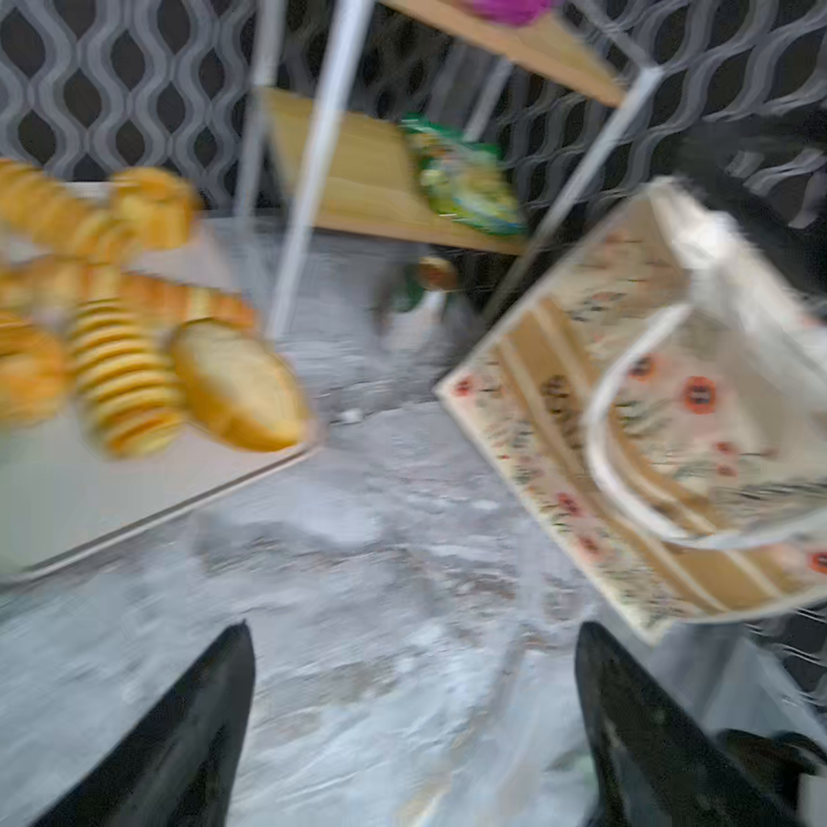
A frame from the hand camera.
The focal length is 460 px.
- If you faced the camera, which of your ears, left or right, would be nearer to the brown paper bag at column 652, row 448?
A. right B. left
- B.
- To centre the bread tray at column 90, row 502 in the photo, should the bread tray at column 90, row 502 be slid left or right, as seen from the camera?
A. right B. left
- A.
